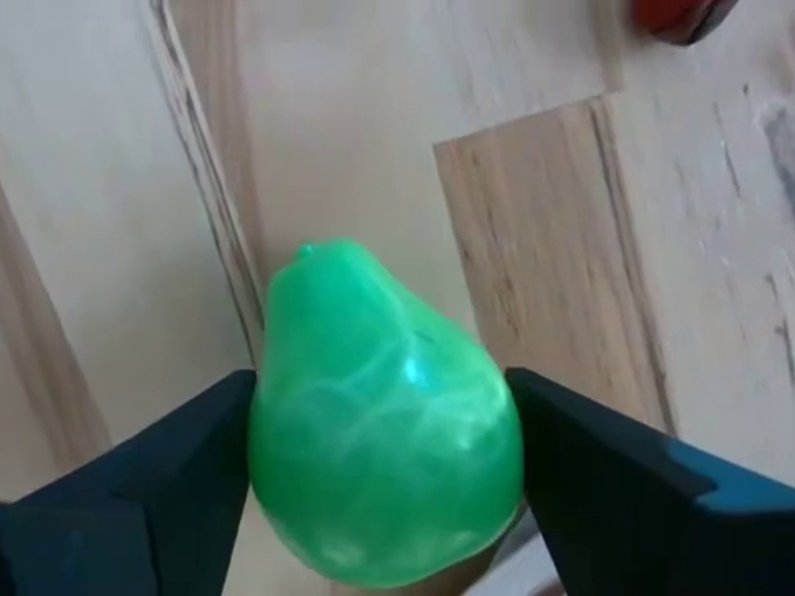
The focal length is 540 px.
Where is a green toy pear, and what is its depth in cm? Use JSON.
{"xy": [386, 429], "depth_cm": 7.9}
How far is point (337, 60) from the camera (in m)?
0.110
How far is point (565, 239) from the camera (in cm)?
12.2
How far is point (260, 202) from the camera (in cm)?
11.5
